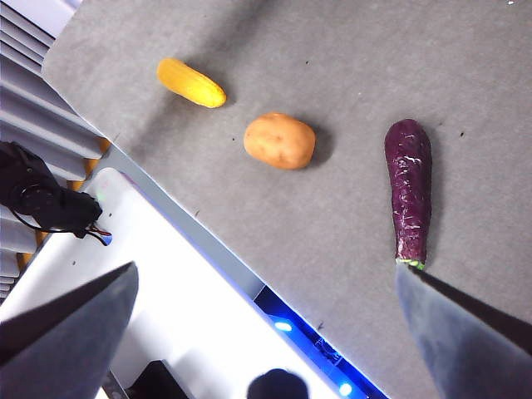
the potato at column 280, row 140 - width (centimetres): 6.1
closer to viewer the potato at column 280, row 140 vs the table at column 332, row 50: potato
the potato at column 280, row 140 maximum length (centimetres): 8.6
